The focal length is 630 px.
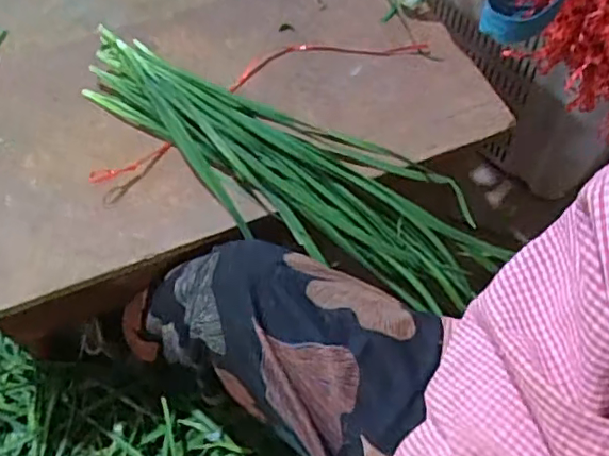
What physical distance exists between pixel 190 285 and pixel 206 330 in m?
0.043

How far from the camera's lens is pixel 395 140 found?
2.068 ft

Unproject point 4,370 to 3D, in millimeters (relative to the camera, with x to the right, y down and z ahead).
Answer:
(-336, 160, 725)

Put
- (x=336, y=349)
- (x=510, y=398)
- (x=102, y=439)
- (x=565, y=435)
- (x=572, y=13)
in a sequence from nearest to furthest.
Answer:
(x=565, y=435) < (x=510, y=398) < (x=336, y=349) < (x=572, y=13) < (x=102, y=439)

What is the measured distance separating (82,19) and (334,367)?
94.1 centimetres

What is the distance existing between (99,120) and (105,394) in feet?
0.995

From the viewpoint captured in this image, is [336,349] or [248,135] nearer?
[336,349]

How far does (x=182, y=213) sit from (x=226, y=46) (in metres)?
0.207

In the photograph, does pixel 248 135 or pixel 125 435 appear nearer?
pixel 248 135

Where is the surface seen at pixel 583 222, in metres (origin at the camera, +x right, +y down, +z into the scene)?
(0.130, -0.002, 0.288)

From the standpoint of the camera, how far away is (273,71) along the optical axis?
0.672m

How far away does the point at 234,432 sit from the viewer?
0.706 meters

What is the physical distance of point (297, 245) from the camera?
0.585m

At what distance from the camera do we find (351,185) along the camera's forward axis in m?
0.603

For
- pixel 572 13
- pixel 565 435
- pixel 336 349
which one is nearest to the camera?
pixel 565 435

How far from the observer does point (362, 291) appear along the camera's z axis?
457mm

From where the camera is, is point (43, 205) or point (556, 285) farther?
point (43, 205)

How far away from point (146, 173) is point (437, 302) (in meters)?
0.301

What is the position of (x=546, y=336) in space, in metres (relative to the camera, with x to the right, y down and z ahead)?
(0.130, 0.058, 0.336)

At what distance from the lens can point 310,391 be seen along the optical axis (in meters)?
0.432

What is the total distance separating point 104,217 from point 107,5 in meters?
0.634

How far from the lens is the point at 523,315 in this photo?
0.346m

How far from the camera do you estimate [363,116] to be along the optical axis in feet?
2.102
